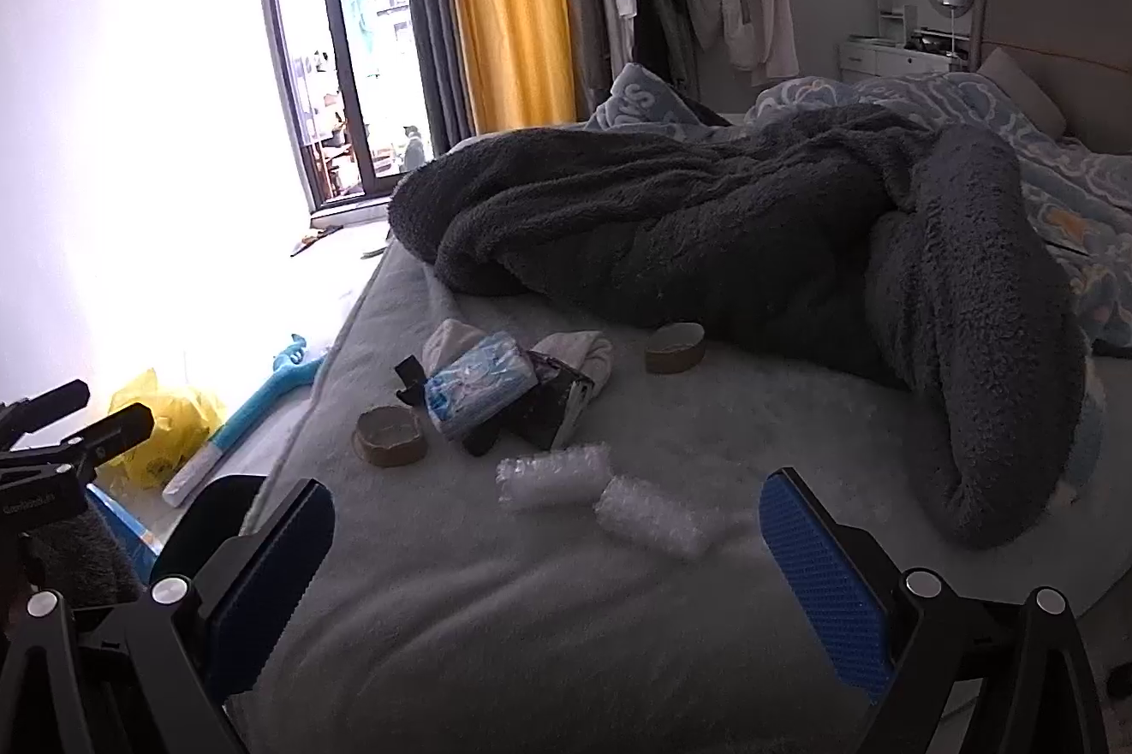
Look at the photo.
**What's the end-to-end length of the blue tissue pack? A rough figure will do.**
8 cm

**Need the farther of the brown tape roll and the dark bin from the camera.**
The dark bin

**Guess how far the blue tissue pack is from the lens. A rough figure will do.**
34 cm

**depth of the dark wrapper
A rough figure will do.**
34 cm

